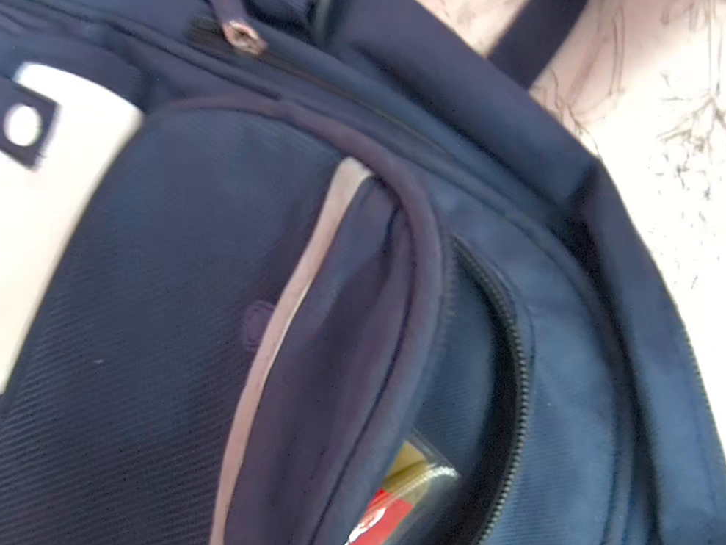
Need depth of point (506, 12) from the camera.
Approx. 23.1 centimetres

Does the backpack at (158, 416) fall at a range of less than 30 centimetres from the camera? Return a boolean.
True

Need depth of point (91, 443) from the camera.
Approx. 14.4 centimetres

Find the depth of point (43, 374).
Approx. 15.0 centimetres

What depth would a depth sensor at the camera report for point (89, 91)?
Approx. 17.0 centimetres

